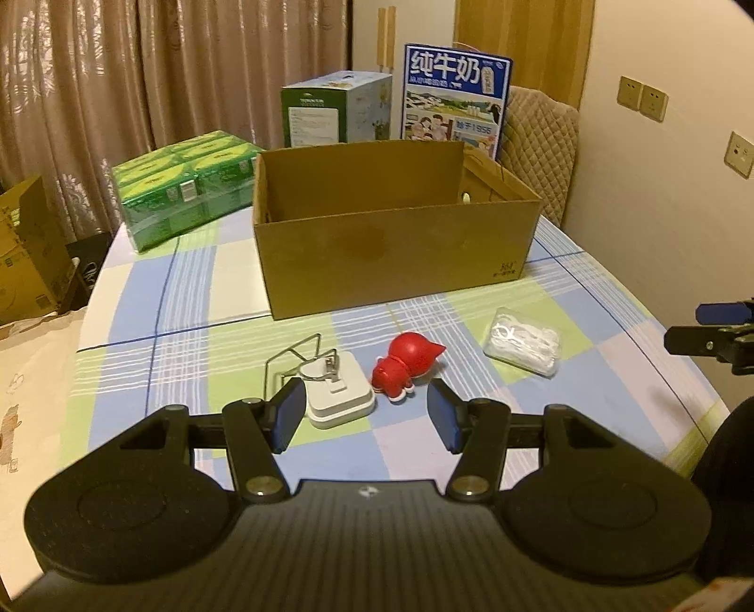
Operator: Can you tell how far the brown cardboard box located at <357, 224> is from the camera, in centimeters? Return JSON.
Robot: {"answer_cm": 33.6}
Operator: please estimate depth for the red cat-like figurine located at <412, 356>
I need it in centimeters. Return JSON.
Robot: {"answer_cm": 32.1}
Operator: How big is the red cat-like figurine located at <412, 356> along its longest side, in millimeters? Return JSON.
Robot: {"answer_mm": 66}
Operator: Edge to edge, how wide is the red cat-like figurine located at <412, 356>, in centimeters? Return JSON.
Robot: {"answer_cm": 3.8}
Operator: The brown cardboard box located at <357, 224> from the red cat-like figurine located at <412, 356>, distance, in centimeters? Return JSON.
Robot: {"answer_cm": 13.6}
